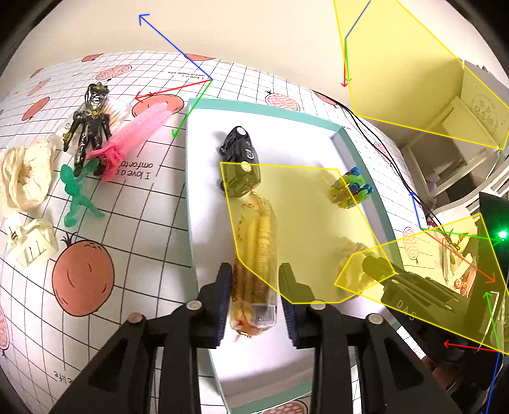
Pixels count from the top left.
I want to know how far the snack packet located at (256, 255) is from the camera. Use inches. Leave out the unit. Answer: 4
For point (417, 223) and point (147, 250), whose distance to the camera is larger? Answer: point (417, 223)
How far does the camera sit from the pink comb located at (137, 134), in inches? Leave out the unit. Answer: 6
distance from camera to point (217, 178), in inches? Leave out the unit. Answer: 7
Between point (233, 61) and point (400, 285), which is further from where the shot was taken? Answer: point (233, 61)
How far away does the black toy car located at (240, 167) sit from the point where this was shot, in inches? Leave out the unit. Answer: 6
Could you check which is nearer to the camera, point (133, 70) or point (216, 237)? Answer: point (216, 237)
